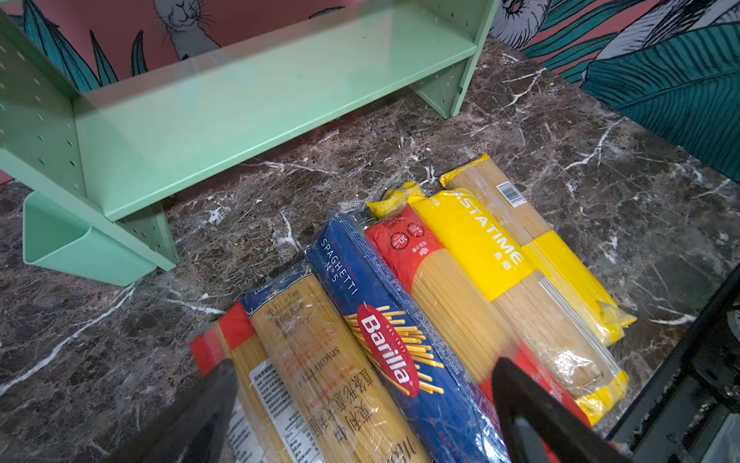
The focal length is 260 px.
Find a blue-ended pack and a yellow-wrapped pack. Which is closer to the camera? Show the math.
Blue-ended pack: pixel (443, 402), depth ≈ 20.7 cm
Yellow-wrapped pack: pixel (479, 176), depth ≈ 38.4 cm
Depths: 20.7 < 38.4
Closer: blue-ended pack
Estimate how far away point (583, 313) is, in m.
0.29
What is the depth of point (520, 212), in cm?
35.3
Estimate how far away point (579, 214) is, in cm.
38.5
